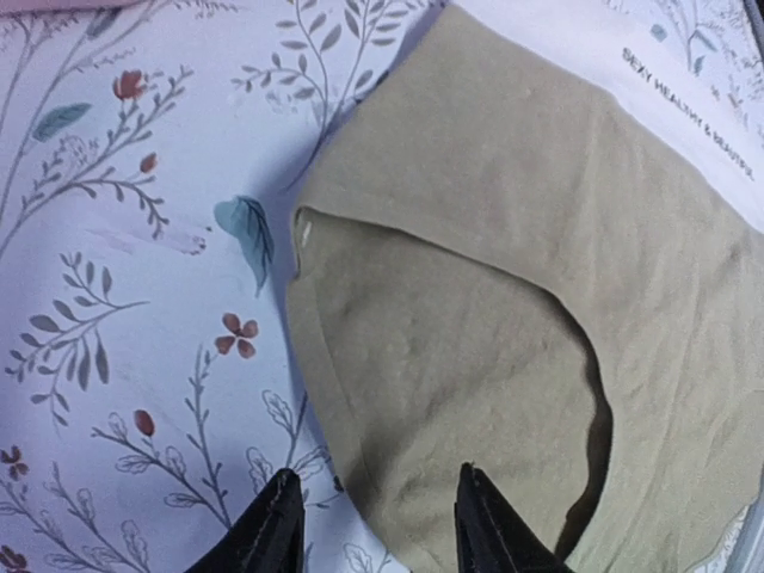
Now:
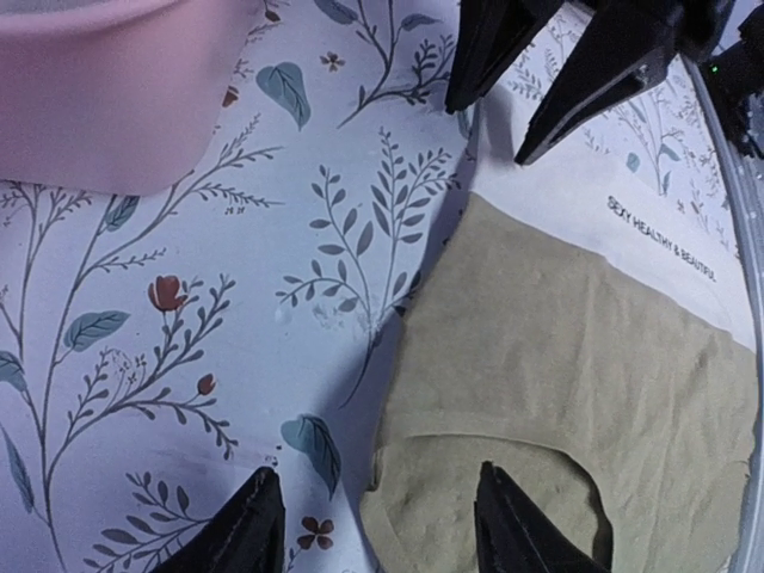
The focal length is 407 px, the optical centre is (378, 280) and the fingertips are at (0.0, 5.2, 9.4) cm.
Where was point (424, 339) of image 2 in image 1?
[381, 127]
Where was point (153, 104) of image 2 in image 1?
out of view
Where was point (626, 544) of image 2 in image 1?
[628, 446]
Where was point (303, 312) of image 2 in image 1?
[256, 98]
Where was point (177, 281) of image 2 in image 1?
[140, 73]
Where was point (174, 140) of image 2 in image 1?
out of view
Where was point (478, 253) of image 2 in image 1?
[454, 56]
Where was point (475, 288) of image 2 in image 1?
[448, 89]
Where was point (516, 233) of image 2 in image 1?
[503, 46]
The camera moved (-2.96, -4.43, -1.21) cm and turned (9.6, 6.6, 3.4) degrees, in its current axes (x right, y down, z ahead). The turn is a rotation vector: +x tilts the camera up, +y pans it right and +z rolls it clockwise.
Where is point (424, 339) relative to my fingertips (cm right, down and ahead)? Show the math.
In image 1: (381, 127)
Lens distortion: small
Without the rotation = (381, 127) rotated by (-9.6, -6.6, -3.4) degrees = (328, 202)
Disparity in y = 202 - 339 = -137 px
Pixels from centre = 202 - 280 = -78 px
Depth = (focal length * move down - pixels from centre * move ahead) / disparity = (407 * (-4.43) - (-78) * (-1.21)) / (-137) = (-1803.01 - 94.38) / (-137) = -1897.39 / (-137) = 13.8 cm
Right of the camera = (x - centre x) * depth / focal length = (424 - 378) * 13.8 / 407 = 1.6 cm
Down from the camera = (y - centre y) * depth / focal length = (339 - 280) * 13.8 / 407 = 2.0 cm
From the fingertips = (right, down, depth) - fingertips = (1.6, 2.0, 13.8) - (0.0, 5.2, 9.4) = (1.6, -3.2, 4.4) cm
Would closing now pinch that exact spot? no
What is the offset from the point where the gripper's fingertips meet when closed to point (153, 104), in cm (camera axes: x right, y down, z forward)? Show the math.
In image 1: out of view, so can't triangulate
Estimated depth ≈ 7.4 cm
Right of the camera ≈ -4.9 cm
Down from the camera ≈ -3.8 cm
From the fingertips = (right, down, depth) - fingertips = (-4.9, -3.8, 7.4) - (0.0, 5.2, 9.4) = (-4.9, -9.0, -2.0) cm
Would closing now pinch that exact spot? no
